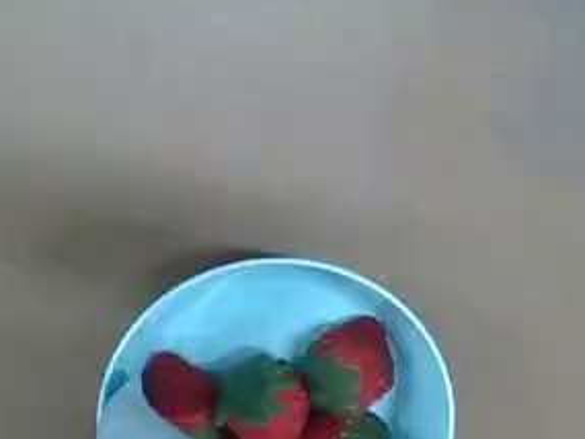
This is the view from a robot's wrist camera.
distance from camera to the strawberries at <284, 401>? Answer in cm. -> The camera is 26.7 centimetres from the strawberries at <284, 401>.
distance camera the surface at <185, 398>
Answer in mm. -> About 273 millimetres.
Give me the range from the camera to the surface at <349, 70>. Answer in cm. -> Around 29.2 centimetres.
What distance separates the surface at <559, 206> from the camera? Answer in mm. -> I'd estimate 312 millimetres.
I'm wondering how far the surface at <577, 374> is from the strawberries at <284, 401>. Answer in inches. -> 5.3 inches or so.
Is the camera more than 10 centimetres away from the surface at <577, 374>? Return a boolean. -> true
